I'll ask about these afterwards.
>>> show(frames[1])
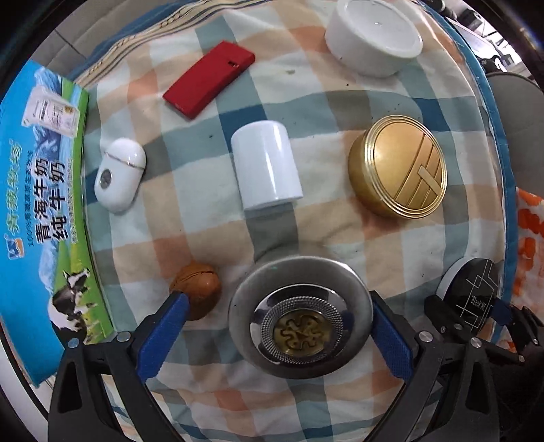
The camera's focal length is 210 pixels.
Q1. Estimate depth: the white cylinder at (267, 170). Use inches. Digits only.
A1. 3.8

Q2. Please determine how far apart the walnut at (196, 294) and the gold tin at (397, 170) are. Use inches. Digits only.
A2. 5.3

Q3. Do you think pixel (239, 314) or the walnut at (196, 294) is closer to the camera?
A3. pixel (239, 314)

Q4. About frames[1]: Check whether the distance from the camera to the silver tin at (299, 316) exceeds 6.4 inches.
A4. No.

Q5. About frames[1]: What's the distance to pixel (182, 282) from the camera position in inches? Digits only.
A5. 4.5

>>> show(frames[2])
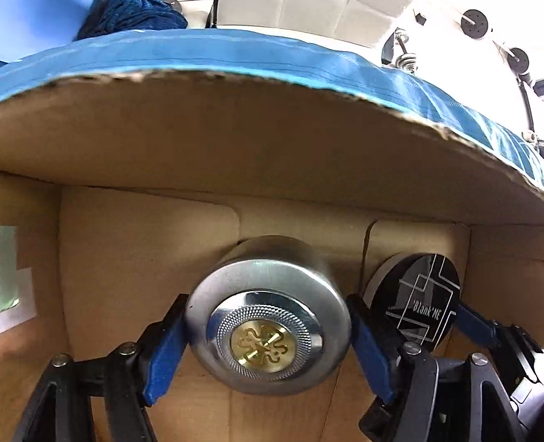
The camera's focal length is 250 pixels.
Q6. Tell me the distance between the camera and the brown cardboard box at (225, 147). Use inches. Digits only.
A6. 2.6

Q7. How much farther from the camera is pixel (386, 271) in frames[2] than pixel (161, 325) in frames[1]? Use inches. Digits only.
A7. 2.3

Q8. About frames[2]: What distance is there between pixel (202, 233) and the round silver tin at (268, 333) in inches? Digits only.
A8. 2.6

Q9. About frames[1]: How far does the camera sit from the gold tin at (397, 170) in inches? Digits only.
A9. 3.8

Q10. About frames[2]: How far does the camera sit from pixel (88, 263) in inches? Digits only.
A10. 4.7

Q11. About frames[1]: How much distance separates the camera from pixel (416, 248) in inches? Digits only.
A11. 4.7

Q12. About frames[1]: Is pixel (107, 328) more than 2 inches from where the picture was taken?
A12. Yes.

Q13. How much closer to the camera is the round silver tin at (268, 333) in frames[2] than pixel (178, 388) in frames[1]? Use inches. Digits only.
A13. 1.9

